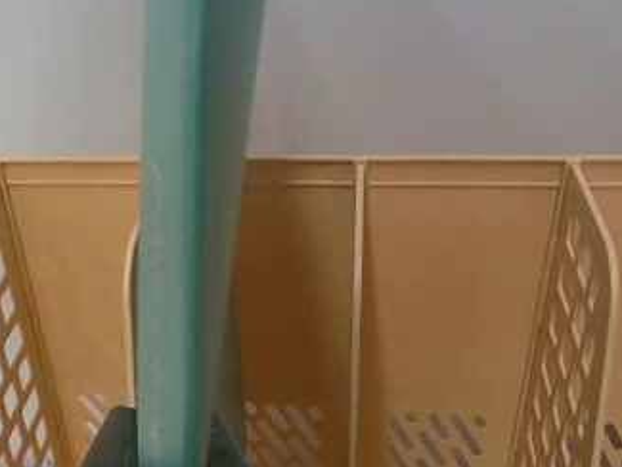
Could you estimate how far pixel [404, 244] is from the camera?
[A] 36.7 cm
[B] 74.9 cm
[A]
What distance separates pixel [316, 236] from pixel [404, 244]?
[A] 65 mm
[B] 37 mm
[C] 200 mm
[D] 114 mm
[B]
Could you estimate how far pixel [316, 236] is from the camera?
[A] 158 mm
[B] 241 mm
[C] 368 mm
[C]
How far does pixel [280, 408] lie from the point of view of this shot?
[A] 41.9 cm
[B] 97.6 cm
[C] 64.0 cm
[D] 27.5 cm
[A]
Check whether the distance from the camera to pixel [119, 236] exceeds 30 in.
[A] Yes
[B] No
[B]
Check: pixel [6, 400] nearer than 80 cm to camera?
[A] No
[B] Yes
[B]
